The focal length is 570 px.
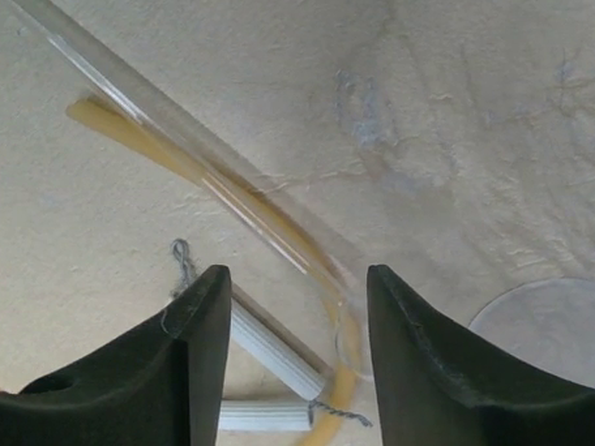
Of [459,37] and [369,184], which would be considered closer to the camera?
[459,37]

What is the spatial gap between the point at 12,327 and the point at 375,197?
147mm

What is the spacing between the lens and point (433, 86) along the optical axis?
163 millimetres

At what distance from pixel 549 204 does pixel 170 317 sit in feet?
0.42

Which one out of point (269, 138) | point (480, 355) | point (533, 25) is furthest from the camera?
point (269, 138)

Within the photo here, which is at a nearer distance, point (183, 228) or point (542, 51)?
point (542, 51)

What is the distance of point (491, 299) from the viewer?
0.19m

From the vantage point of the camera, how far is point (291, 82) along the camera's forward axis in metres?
0.17

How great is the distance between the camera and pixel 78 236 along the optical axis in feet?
0.65

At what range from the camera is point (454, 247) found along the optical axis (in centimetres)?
18.5

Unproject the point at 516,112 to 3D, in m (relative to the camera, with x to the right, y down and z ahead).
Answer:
(0.064, -0.032, 0.164)

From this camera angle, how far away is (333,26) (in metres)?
0.16

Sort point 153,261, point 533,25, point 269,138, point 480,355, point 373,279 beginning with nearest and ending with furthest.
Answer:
point 480,355 < point 373,279 < point 533,25 < point 269,138 < point 153,261

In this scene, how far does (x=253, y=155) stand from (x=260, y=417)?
10.8cm

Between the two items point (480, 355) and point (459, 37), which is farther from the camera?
point (459, 37)

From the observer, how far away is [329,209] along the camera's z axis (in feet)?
0.60

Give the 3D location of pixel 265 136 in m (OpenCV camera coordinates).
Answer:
(-0.010, -0.027, 0.175)

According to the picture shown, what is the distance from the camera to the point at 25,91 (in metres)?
0.18

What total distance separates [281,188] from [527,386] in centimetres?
12.1

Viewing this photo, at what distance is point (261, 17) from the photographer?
159 mm

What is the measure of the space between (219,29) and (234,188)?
0.162 feet

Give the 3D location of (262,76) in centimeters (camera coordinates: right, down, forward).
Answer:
(-1.0, -4.3, 16.7)

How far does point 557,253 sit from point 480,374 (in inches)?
4.84
